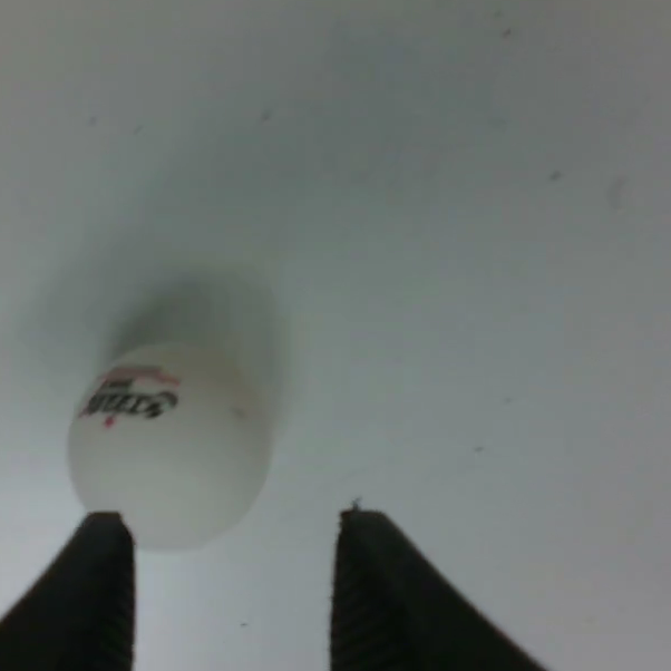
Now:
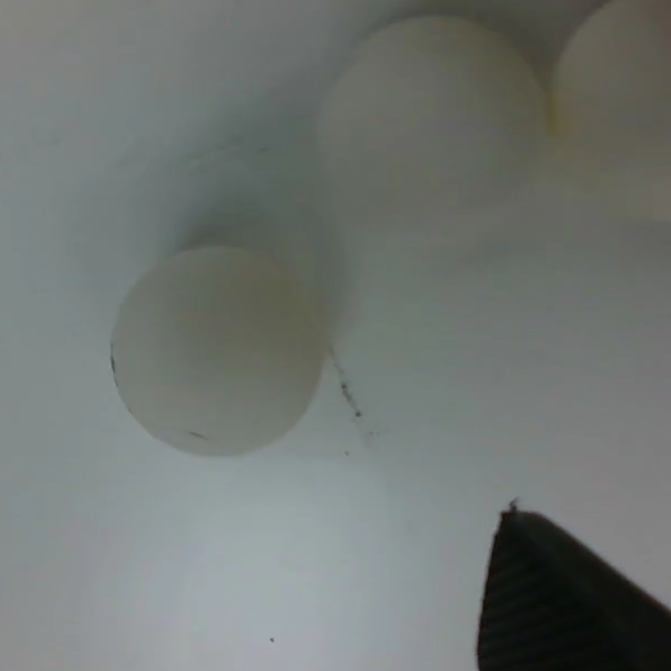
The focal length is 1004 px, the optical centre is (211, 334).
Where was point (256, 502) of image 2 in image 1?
out of view
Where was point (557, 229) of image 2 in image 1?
out of view
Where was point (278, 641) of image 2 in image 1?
out of view
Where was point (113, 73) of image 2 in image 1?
out of view
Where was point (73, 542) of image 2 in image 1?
out of view
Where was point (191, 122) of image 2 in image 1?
out of view
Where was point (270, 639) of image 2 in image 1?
out of view
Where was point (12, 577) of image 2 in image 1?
out of view
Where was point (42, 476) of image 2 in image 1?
out of view
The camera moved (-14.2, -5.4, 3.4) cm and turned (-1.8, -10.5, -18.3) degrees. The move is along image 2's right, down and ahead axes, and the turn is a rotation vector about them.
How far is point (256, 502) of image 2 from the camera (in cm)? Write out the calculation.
Match in image 1: out of view, so can't triangulate
Depth ≈ 21.2 cm
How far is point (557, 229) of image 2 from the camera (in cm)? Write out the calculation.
Match in image 1: out of view, so can't triangulate
Depth ≈ 19.6 cm
